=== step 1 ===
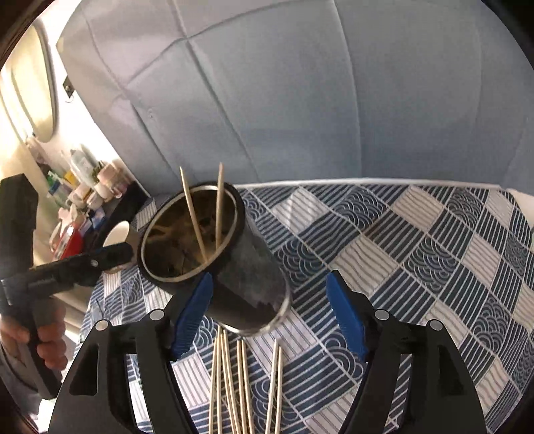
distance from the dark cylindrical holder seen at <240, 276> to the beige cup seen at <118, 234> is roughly 404 millimetres
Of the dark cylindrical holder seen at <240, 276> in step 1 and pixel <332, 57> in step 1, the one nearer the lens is the dark cylindrical holder seen at <240, 276> in step 1.
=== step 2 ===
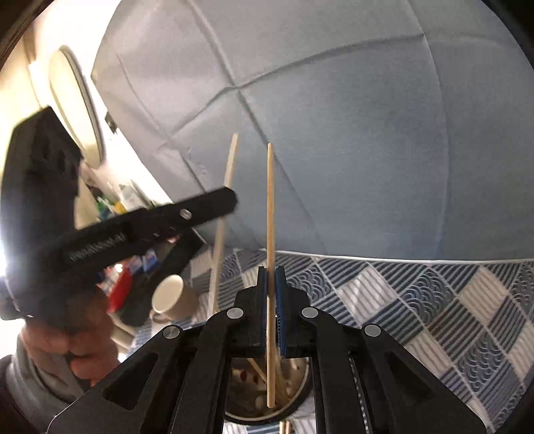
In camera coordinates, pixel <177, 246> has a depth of 543 millimetres.
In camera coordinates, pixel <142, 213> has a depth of 81 millimetres.
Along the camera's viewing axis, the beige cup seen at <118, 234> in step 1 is 388 millimetres out.
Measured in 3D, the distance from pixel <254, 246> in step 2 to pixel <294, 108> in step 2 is 326 millimetres.
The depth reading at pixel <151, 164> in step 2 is 422 millimetres.
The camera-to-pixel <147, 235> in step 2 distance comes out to 81 millimetres.
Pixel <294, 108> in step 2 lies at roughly 190 millimetres from the camera.
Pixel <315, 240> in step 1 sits 297 millimetres from the camera.
